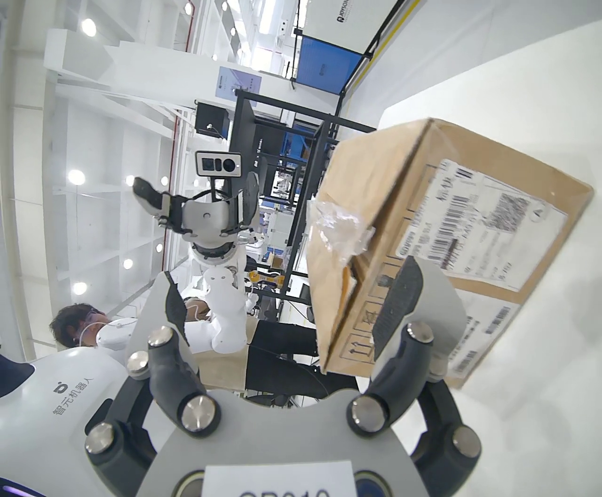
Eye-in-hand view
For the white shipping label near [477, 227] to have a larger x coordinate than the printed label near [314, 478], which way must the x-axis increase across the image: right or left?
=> Right.
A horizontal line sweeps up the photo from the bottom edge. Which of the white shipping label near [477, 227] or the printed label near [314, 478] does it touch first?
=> The printed label.
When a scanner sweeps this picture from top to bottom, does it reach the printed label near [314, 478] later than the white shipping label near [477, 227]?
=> Yes.
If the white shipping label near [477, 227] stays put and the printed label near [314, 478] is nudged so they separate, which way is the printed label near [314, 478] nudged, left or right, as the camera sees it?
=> Left.
